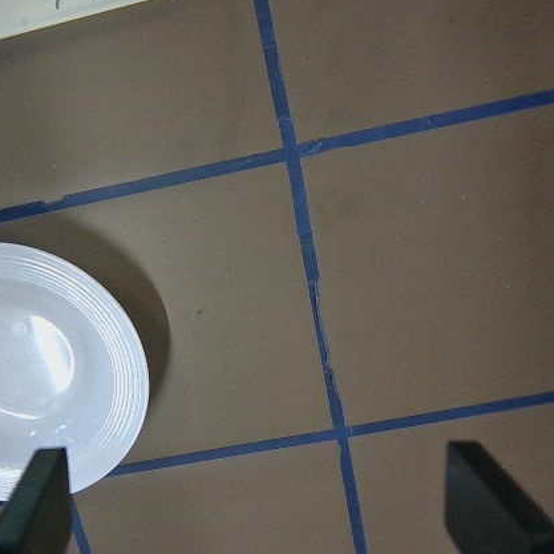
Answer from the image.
[request] Tell me which way, left or right, the TCP should go for the white round plate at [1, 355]. Return JSON.
[reply] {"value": "left"}
[request] camera to the white round plate distance pls
Give it in mm. Return JSON.
[reply] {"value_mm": 503}
